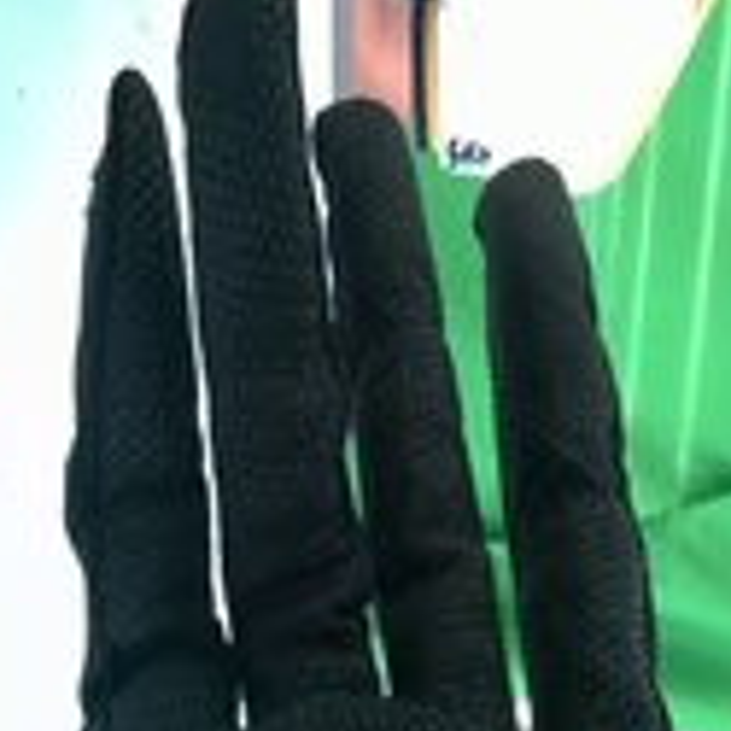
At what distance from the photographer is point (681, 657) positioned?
1.536m

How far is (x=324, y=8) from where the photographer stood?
16.17 inches

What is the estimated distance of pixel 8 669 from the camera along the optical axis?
179 millimetres

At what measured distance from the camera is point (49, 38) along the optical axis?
18.1cm

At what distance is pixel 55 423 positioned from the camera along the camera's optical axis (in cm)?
19.1

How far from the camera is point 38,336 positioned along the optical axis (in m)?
0.184

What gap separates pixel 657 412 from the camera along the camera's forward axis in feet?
4.800

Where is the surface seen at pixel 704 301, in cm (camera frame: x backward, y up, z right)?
(-140.5, 7.9, 74.1)

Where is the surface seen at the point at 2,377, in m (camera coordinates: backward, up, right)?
(-0.172, -0.002, -0.092)

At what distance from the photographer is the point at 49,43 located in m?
0.181

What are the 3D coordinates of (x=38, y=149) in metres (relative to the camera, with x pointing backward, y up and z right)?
(-0.179, 0.032, -0.086)

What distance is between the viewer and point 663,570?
1.512 metres
